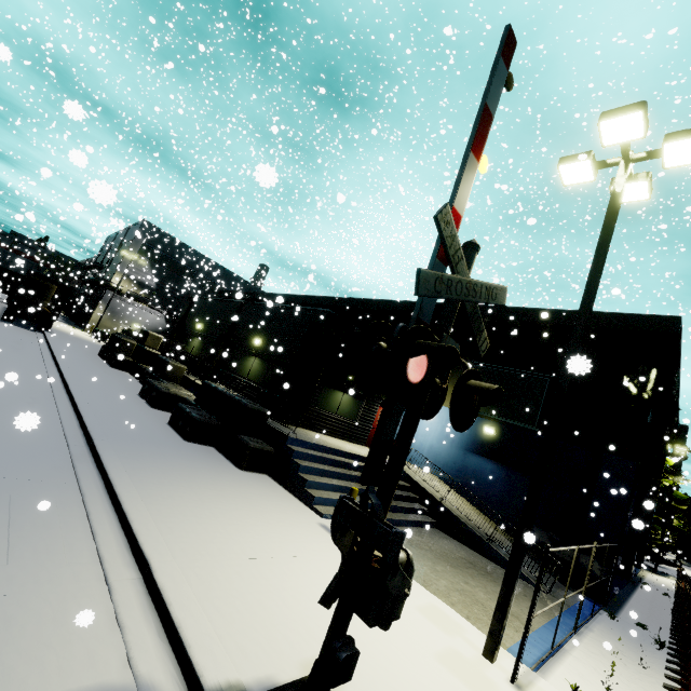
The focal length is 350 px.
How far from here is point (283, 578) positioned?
556cm

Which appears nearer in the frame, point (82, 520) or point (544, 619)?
point (82, 520)

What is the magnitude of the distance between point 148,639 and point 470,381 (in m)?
4.48

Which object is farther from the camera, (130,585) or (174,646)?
(130,585)

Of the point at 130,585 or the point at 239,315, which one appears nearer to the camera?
the point at 130,585

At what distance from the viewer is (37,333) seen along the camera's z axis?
2436cm

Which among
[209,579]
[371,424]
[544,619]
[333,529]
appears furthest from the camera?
[371,424]

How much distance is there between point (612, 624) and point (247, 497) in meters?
11.5

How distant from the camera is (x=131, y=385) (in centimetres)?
1719

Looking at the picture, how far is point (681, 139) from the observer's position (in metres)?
6.36

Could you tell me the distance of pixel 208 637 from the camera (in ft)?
12.3

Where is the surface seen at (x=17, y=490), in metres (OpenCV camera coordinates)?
(-5.27, 2.34, 5.56)

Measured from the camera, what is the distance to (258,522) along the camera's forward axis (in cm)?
728

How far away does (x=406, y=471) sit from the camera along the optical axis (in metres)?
15.2

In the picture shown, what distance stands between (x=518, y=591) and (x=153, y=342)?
22143mm

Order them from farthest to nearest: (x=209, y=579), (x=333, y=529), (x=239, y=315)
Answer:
(x=239, y=315)
(x=209, y=579)
(x=333, y=529)

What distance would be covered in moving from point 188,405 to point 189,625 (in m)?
10.1

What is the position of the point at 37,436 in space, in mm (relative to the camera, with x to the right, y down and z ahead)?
(-7002, 2072, 7848)

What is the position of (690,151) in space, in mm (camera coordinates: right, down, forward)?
(6502, -3653, 6512)

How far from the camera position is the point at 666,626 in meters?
12.2

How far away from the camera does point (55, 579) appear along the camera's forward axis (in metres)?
4.12

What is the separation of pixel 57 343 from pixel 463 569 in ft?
82.9

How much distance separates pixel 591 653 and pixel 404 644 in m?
5.86
